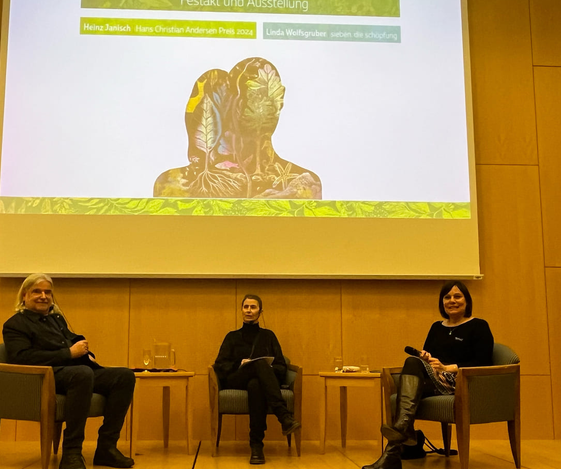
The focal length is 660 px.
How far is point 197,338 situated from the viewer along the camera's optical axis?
4725mm

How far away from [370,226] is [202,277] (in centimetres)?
126

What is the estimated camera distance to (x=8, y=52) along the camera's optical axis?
4.75m

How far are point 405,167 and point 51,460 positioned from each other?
119 inches

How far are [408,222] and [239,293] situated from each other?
134cm

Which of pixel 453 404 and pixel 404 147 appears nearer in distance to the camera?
pixel 453 404

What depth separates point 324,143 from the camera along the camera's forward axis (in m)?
4.81

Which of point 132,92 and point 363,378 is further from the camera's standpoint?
point 132,92

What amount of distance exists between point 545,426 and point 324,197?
7.55ft

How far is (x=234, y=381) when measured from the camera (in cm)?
409

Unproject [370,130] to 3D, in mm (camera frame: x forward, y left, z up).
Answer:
(4845, -661, 768)

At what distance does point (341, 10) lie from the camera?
494 centimetres

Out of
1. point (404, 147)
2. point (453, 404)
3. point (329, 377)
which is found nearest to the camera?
point (453, 404)

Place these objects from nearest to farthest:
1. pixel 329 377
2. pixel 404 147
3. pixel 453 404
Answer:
pixel 453 404 < pixel 329 377 < pixel 404 147

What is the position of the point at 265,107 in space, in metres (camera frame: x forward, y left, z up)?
(4.84, 0.11, 0.93)

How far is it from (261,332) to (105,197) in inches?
57.2

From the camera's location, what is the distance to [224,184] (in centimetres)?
475

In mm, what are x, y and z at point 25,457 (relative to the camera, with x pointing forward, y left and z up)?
(3884, 1491, -1307)

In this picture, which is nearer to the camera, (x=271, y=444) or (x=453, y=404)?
(x=453, y=404)

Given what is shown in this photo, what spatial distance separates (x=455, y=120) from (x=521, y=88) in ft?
2.13

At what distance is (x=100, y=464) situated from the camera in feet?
11.9

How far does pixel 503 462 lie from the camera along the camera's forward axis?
3748 mm

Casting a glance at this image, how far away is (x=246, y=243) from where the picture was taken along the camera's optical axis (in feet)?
15.5
